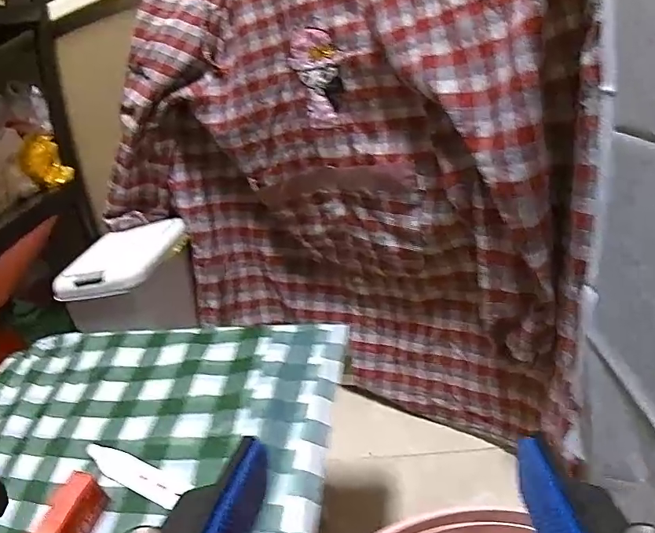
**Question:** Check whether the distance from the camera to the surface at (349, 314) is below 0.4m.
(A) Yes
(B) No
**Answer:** B

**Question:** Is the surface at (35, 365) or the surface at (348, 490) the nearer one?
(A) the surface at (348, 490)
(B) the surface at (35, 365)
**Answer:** B

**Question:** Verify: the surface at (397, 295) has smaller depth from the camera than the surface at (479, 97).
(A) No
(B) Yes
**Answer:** A

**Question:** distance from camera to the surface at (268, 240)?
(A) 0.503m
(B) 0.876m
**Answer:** B

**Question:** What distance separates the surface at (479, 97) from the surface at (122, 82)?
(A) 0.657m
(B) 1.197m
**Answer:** A

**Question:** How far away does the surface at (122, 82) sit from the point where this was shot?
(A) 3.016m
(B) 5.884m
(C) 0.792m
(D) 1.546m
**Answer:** C

